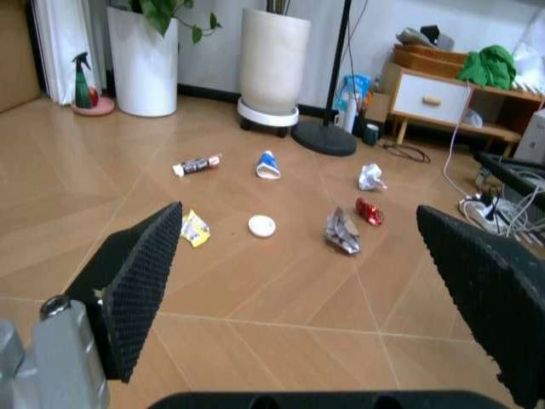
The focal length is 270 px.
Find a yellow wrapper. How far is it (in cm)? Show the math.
Pixel: (196, 230)
Endpoints: (185, 238), (202, 221)
Size in the image = √((202 - 185)² + (238 - 221)²) = 24 px
True size ≈ 7.6 cm
Depth = focal length · true size / size in the image = 270 · 7.6 / 24 = 85.5 cm
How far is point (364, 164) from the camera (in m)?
1.59
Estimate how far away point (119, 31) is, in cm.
142.8
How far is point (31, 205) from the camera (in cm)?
87.8
